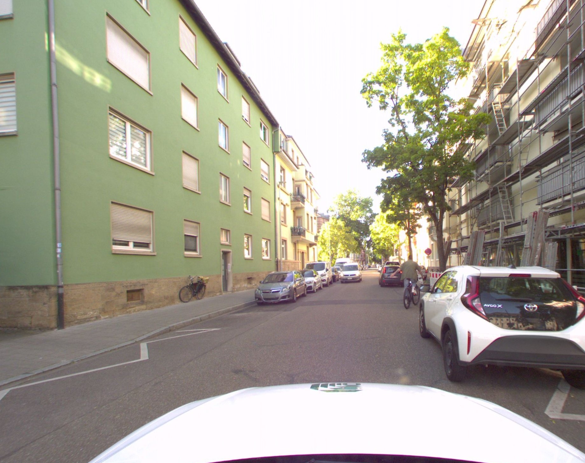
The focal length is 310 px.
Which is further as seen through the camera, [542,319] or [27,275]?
[27,275]

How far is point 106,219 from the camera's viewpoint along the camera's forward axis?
34.2 ft

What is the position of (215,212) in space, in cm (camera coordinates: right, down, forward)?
(-389, -90, 1695)

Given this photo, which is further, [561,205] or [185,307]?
[185,307]

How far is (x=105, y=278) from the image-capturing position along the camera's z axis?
33.3 feet

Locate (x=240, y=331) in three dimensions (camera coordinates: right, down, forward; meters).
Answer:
(-1.26, 2.48, 7.71)

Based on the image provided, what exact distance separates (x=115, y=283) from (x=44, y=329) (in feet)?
7.24

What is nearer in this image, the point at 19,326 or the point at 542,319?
the point at 542,319

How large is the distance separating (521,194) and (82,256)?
14855mm

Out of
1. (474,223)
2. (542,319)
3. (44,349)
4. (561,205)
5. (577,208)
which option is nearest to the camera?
(542,319)

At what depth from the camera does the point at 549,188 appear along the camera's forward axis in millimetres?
9851

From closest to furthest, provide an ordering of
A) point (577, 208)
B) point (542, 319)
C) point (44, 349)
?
point (542, 319) < point (44, 349) < point (577, 208)

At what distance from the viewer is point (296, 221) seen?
3331cm

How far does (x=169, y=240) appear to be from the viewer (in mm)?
13179

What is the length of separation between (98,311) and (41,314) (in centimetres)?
133

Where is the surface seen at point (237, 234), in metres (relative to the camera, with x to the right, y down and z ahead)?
(-3.21, 0.26, 19.22)

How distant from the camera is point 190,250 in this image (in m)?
14.7

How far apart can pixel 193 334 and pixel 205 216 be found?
354 inches

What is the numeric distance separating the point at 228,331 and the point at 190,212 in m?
8.25

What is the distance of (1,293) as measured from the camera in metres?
8.97

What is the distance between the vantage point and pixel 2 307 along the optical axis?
895 cm

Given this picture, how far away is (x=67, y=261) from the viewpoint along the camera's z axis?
9.07 meters

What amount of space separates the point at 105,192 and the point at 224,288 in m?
8.69
